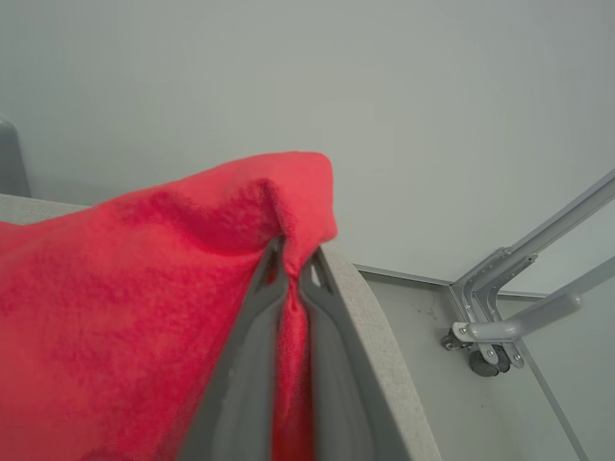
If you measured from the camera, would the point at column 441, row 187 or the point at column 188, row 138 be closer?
The point at column 188, row 138 is closer to the camera.
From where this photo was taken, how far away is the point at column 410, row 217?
Estimated at 25.5 in.
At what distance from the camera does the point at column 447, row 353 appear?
Depth: 27.7 in.
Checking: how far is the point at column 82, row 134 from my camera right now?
It's 16.0 in away.
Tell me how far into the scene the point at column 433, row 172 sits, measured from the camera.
Around 22.1 in.
